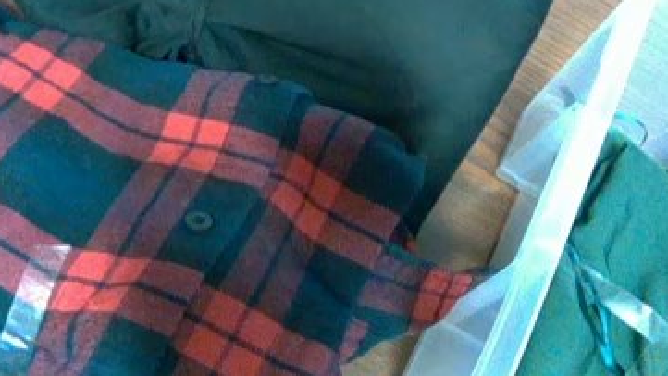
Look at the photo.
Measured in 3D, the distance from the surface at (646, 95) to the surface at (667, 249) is 10.9 centimeters.
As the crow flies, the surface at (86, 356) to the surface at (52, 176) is 7.7 centimeters.
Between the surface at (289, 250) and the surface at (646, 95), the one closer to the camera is the surface at (289, 250).
